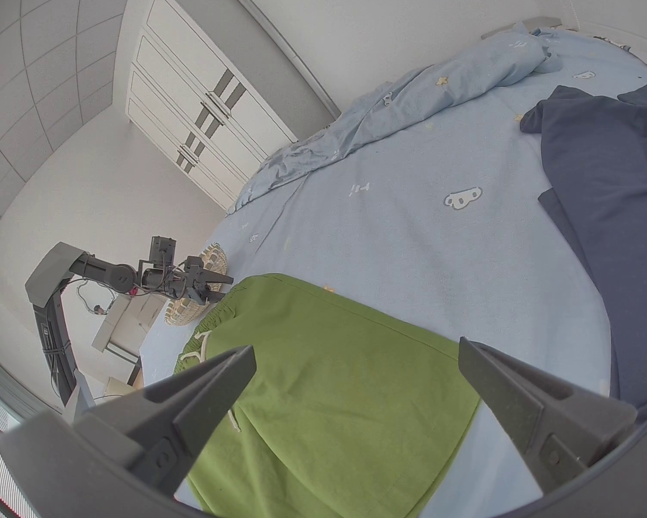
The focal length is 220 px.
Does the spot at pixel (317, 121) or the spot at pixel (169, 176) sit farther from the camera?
The spot at pixel (169, 176).
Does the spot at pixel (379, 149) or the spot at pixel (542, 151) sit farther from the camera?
The spot at pixel (379, 149).
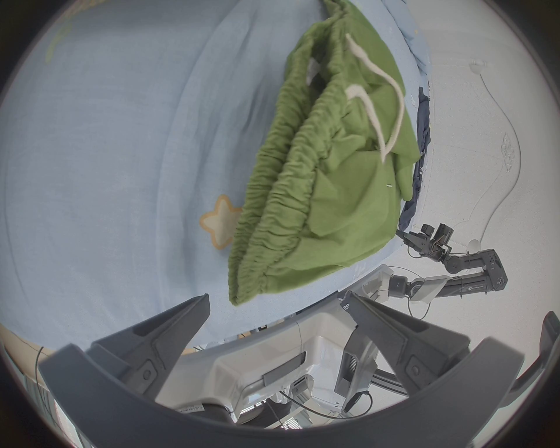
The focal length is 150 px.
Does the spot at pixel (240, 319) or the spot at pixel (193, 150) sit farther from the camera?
The spot at pixel (240, 319).
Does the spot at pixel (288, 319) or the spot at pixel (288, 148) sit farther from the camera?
The spot at pixel (288, 319).
